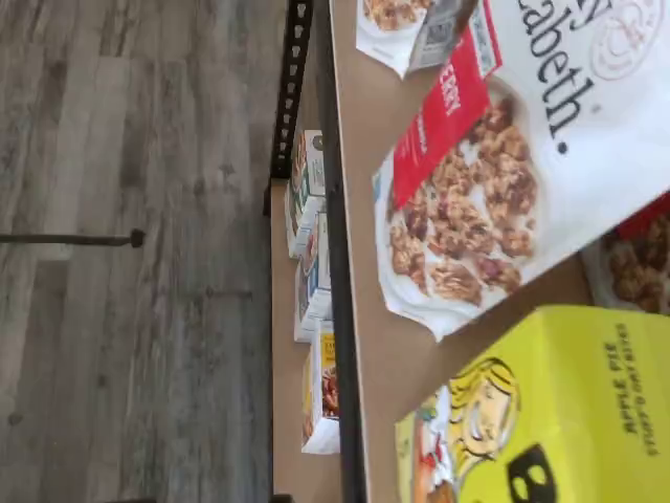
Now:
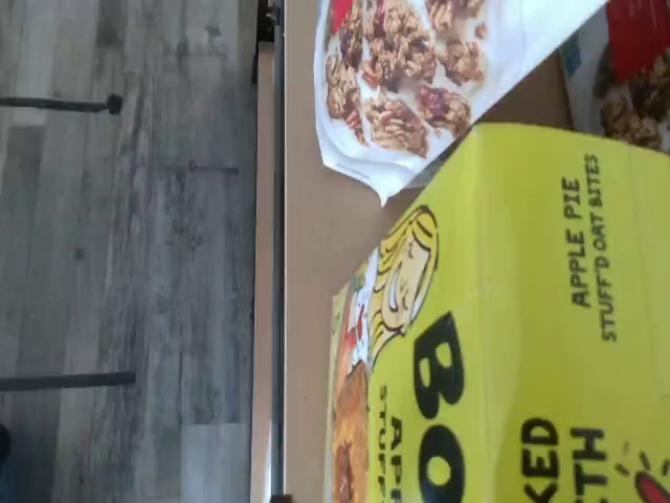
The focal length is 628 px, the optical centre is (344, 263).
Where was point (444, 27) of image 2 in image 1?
[500, 219]
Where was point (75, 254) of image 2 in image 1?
[98, 381]
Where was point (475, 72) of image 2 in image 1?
[526, 250]
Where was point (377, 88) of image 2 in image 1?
[441, 256]
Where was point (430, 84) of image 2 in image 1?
[488, 256]
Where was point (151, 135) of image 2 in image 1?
[171, 265]
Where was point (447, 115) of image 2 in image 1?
[500, 277]
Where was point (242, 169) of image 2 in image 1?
[255, 292]
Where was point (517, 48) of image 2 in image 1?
[561, 237]
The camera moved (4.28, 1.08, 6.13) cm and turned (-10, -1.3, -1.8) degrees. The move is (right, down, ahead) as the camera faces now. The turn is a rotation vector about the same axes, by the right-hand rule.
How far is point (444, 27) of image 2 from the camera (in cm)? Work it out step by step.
Same point in image 1: (500, 219)
Lens distortion: small
With the camera's turn undone = (500, 219) rotated by (10, 1.3, 1.8) degrees = (523, 111)
Shift in y = 111 − 27 = 84 px
Pixels from centre = 111 − 263 = -152 px
Depth = (focal length × move down − pixels from centre × move ahead) ÷ shift = (628 × 1.08 − (-152) × 6.13) ÷ 84 = (678.24 − (-931.76)) ÷ 84 = 1610 ÷ 84 = 19.2 cm
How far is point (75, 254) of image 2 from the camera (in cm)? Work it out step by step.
Same point in image 1: (98, 381)
Lens distortion: small
With the camera's turn undone = (98, 381) rotated by (10, 1.3, 1.8) degrees = (116, 262)
Shift in x = 116 − 75 = 41 px
Pixels from centre = 116 − 344 = -228 px
Depth = (focal length × move right − pixels from centre × move ahead) ÷ shift = (628 × 4.28 − (-228) × 6.13) ÷ 41 = (2687.84 − (-1397.64)) ÷ 41 = 4085.48 ÷ 41 = 99.6 cm
